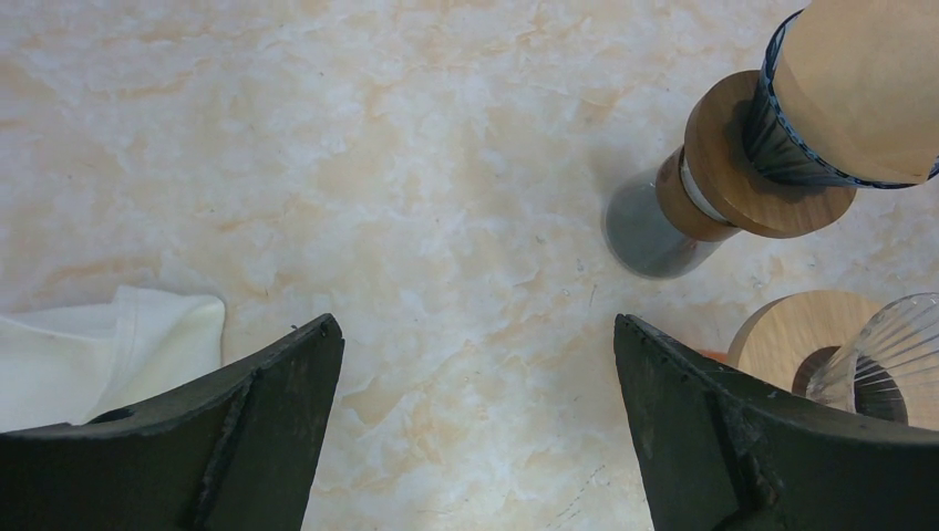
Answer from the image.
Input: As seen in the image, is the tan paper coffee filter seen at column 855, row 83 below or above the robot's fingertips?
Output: The tan paper coffee filter seen at column 855, row 83 appears above the robot's fingertips in the image.
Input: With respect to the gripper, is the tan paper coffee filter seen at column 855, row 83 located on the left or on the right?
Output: For the tan paper coffee filter seen at column 855, row 83, it's right.
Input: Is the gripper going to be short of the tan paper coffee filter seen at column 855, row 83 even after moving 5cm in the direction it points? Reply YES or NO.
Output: YES.
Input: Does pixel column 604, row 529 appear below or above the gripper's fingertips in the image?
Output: In the image, pixel column 604, row 529 is below the gripper's fingertips.
